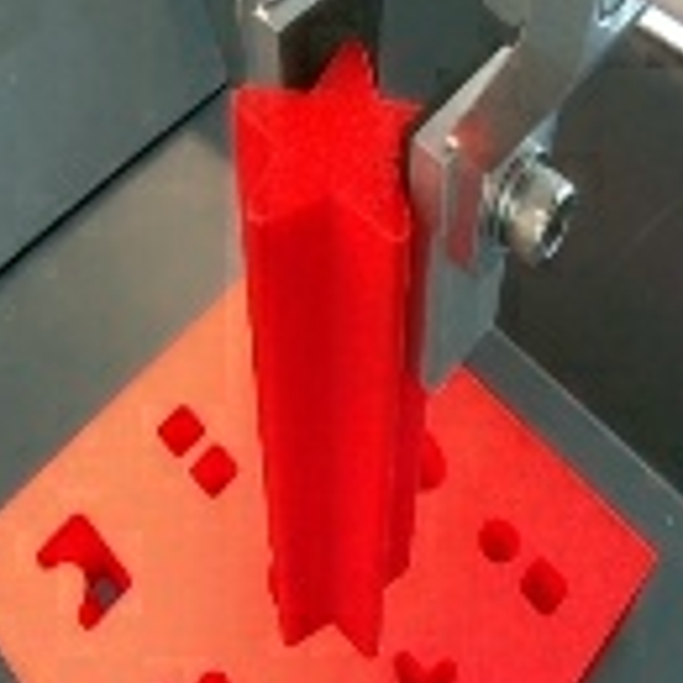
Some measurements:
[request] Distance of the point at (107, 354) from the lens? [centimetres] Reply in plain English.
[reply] Roughly 48.1 centimeters.
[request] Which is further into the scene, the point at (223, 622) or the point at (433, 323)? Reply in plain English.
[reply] Farther: the point at (223, 622)
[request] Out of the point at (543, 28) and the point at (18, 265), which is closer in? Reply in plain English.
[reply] It looks like the point at (543, 28) is nearer.
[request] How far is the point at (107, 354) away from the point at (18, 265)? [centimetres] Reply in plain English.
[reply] About 8.4 centimeters.
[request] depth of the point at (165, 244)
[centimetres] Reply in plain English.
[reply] The camera is 52.4 centimeters from the point at (165, 244).
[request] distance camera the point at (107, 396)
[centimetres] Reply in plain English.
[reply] It's roughly 46.7 centimeters from the lens.
